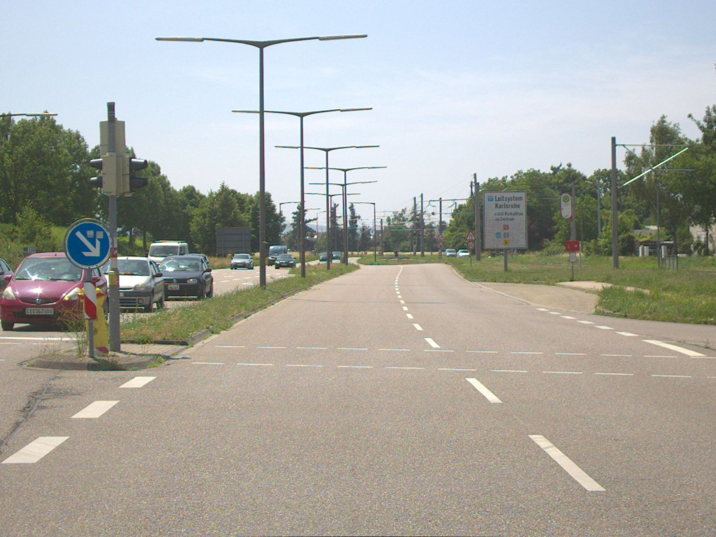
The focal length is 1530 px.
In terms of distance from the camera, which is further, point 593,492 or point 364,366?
point 364,366

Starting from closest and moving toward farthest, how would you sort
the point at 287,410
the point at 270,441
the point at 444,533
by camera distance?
the point at 444,533, the point at 270,441, the point at 287,410

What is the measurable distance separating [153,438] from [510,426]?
124 inches

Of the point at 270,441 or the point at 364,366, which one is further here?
the point at 364,366

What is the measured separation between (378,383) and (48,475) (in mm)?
7653

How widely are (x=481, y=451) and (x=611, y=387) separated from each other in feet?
20.2

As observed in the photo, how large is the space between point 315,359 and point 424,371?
2.68 m

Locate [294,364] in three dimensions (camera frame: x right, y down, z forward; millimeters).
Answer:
(-865, 1290, 20838)

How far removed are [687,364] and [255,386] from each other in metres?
7.32

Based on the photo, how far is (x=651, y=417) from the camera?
14.3 m

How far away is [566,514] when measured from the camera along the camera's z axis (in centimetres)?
914

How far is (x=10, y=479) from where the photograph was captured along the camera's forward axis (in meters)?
10.2

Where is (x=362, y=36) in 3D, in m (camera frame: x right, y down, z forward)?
(0.16, -8.04, 53.34)

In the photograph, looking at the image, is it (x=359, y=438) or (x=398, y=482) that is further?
(x=359, y=438)

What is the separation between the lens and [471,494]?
380 inches

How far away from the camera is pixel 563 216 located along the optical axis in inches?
2922

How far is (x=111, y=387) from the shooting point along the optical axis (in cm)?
1696

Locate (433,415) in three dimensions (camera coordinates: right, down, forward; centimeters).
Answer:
(70, 136, 1425)

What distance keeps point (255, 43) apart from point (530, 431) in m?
41.9

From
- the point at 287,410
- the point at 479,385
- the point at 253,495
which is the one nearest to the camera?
the point at 253,495

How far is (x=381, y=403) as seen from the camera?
15.3 metres

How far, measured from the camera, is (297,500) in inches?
373

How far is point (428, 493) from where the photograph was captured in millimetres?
9693
